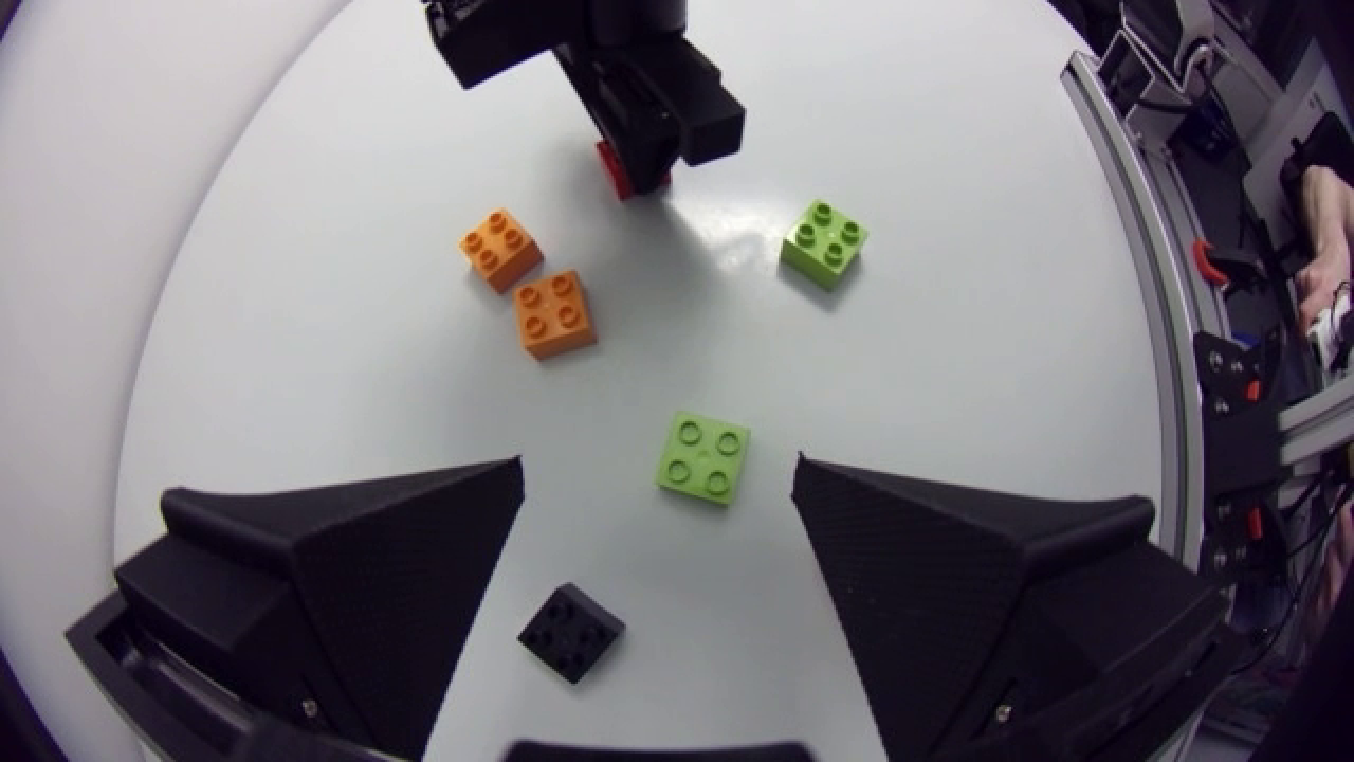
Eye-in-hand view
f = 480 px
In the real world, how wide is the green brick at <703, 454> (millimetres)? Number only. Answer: 32
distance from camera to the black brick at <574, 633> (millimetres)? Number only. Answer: 165
